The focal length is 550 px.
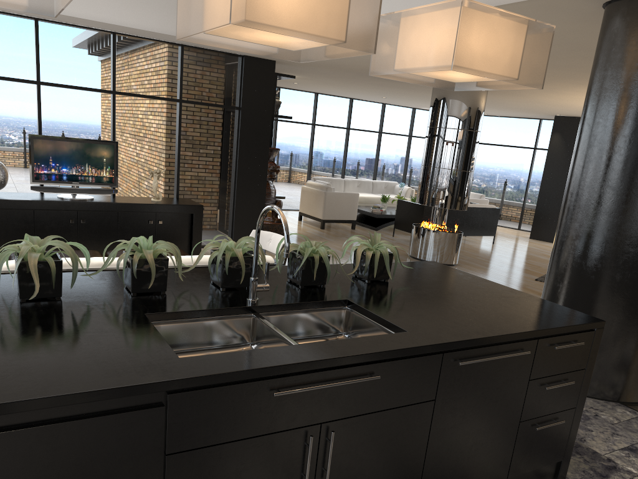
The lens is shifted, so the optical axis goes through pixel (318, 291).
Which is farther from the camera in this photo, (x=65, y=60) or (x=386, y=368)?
(x=65, y=60)

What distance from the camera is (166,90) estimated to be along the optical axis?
7.33 metres

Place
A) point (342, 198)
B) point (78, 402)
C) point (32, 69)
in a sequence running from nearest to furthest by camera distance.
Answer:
1. point (78, 402)
2. point (32, 69)
3. point (342, 198)

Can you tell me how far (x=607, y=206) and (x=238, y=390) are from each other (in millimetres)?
2930

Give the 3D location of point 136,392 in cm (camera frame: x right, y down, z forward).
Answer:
(-49, 27, 146)

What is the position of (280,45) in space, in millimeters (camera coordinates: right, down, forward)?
(-151, -958, 2136)

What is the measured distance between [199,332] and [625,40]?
3096mm

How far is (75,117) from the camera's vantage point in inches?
271

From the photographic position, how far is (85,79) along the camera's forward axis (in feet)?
22.4

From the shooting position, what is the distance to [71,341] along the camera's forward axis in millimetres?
1686

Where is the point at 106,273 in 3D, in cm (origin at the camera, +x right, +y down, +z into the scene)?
(-95, -8, 245)

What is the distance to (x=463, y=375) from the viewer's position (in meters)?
2.13

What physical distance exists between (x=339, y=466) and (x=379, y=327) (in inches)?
23.5

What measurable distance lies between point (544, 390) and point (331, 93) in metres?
11.3

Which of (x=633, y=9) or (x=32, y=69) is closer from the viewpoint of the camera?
(x=633, y=9)

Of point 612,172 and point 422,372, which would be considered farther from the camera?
point 612,172

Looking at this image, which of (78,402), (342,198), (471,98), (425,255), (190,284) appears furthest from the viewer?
(342,198)

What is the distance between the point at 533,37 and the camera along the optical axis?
89.3 inches

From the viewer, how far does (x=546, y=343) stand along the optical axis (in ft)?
7.72

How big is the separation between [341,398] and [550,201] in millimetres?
11927

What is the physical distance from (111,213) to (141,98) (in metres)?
1.65

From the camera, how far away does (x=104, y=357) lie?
1.60m

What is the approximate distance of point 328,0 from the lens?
1.78 metres
